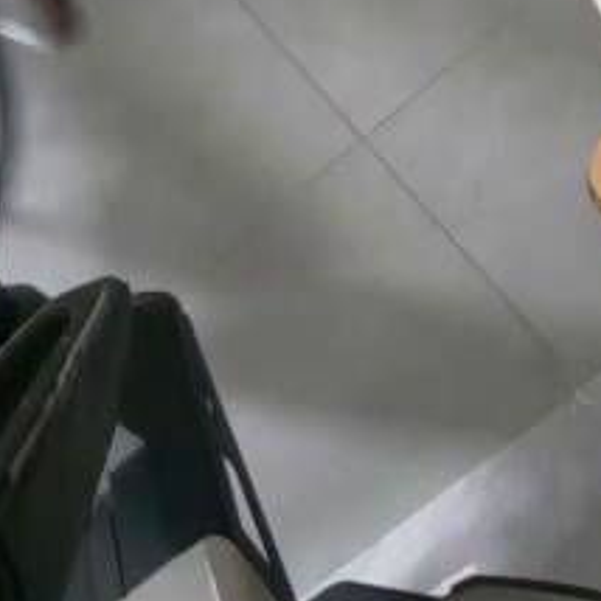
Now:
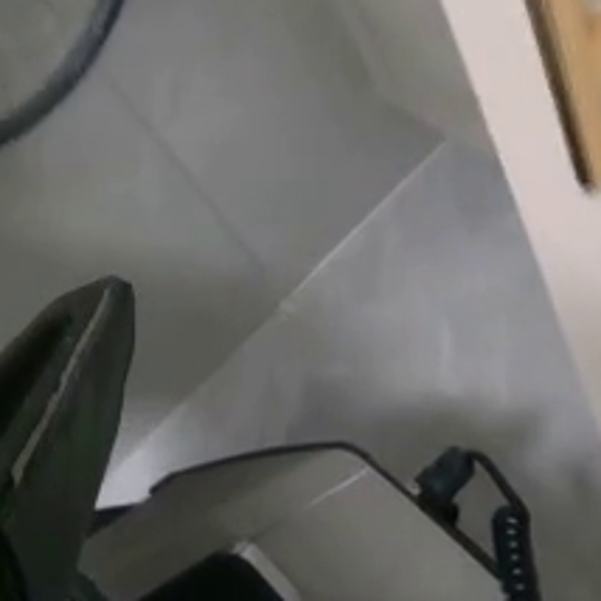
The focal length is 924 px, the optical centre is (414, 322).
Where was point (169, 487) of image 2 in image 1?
[470, 592]
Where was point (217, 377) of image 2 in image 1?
[549, 424]
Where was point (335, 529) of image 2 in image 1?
out of view
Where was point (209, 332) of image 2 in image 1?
[548, 378]
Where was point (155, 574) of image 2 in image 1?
out of view
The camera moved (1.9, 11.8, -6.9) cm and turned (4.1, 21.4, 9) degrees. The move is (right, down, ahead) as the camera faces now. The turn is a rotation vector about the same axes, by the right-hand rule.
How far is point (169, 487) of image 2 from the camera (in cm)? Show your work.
In image 1: (470, 592)
Lens distortion: small
Without the rotation = (470, 592) rotated by (-4.1, -21.4, -9) degrees = (165, 694)
Shift in y = 694 - 487 = 207 px
Pixels from centre = 694 - 322 = 372 px
Depth = (focal length * move down - pixels from centre * move ahead) / shift = (924 * 11.8 - 372 * (-6.9)) / 207 = (10903.2 - (-2566.8)) / 207 = 13470 / 207 = 65.1 cm
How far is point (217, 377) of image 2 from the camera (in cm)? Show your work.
In image 1: (549, 424)
Lens distortion: small
Without the rotation = (549, 424) rotated by (-4.1, -21.4, -9) degrees = (220, 499)
Shift in y = 499 - 377 = 122 px
Pixels from centre = 499 - 322 = 177 px
Depth = (focal length * move down - pixels from centre * move ahead) / shift = (924 * 11.8 - 177 * (-6.9)) / 122 = (10903.2 - (-1221.3)) / 122 = 12124.5 / 122 = 99.4 cm
